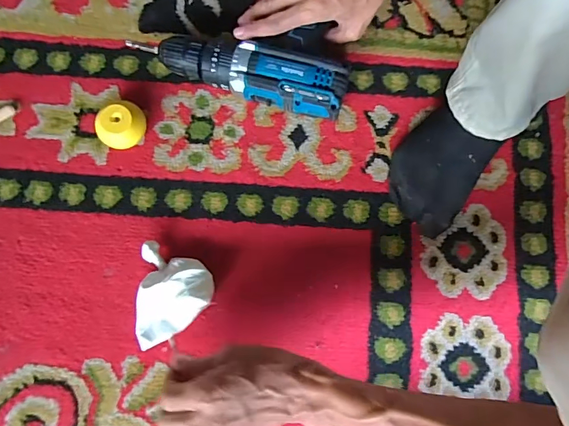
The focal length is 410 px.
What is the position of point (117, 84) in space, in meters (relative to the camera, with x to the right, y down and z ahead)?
(-0.183, -0.141, 0.453)

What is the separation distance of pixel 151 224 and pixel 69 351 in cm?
14.6

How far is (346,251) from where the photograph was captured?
0.419 metres

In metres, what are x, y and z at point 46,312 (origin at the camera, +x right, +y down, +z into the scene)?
(-0.235, 0.099, 0.410)

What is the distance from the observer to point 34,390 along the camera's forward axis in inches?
15.78

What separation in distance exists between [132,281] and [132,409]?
0.122 metres

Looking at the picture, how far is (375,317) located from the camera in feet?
1.348

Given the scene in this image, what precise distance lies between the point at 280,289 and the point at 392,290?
0.114 m

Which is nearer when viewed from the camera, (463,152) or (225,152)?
(463,152)

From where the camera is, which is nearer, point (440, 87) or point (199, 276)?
point (199, 276)

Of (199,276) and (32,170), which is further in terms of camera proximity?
(32,170)

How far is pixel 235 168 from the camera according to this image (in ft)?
1.432

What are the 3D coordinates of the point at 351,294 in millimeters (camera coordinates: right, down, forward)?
(69, 83, 414)

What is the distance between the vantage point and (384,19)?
46.4 cm

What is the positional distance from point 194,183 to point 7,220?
193 mm

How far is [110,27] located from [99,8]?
2.7 cm

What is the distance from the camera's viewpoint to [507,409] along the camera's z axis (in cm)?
28.9

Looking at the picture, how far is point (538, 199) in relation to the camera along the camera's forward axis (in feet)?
1.408

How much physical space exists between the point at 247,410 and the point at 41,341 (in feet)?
0.756

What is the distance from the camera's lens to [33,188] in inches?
17.00

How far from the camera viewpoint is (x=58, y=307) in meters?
0.411
